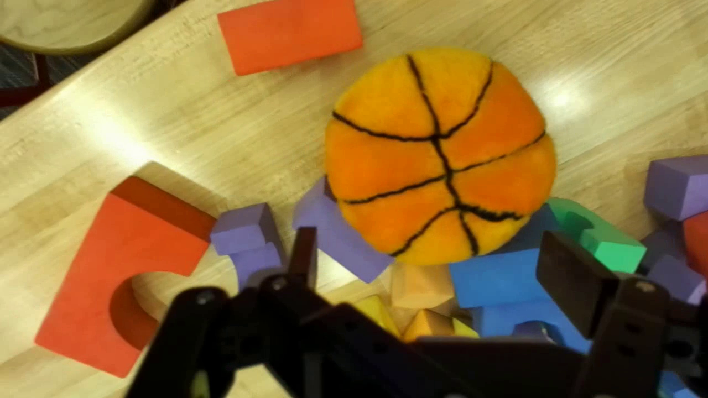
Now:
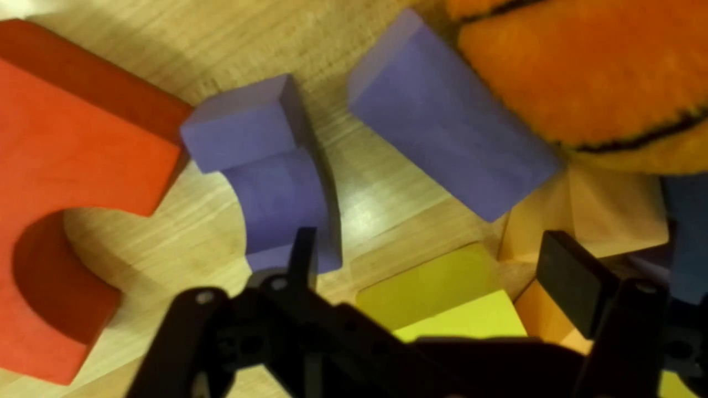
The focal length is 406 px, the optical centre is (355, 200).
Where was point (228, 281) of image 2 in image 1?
hidden
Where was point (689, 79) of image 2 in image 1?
[396, 236]
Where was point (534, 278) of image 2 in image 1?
[415, 315]
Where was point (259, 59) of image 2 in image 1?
[250, 195]
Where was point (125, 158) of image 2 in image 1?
[181, 248]
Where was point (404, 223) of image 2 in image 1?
[331, 282]
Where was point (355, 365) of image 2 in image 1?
on the gripper
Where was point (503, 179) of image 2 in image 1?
[369, 262]
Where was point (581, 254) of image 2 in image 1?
on the gripper
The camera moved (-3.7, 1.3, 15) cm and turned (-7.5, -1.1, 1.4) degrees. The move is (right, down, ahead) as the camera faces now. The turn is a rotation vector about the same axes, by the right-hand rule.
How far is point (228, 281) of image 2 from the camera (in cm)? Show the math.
Match in image 1: hidden, so can't triangulate
Estimated depth: about 21.7 cm
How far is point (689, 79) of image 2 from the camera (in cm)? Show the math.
Match in image 1: (396, 236)
Lens distortion: small
Without the rotation = (396, 236) rotated by (7.5, 1.1, -1.4) degrees = (404, 182)
Disparity in x = 404 - 689 = -285 px
Pixels from centre = 404 - 355 = 49 px
Depth = (focal length * move right - pixels from centre * move ahead) / disparity = (406 * (-3.7) - 49 * 15) / (-285) = (-1502.2 - 735) / (-285) = -2237.2 / (-285) = 7.8 cm
